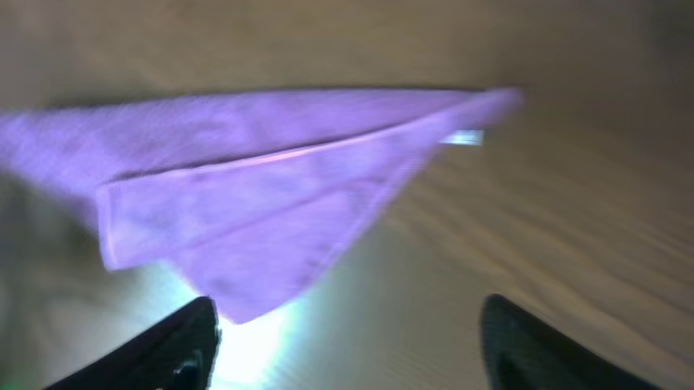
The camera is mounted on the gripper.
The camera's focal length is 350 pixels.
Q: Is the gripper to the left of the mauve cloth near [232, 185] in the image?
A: nope
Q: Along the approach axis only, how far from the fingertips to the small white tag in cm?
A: 17
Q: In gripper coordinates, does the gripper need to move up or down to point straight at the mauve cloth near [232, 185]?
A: down
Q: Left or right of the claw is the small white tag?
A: right
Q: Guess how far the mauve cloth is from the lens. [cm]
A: 28
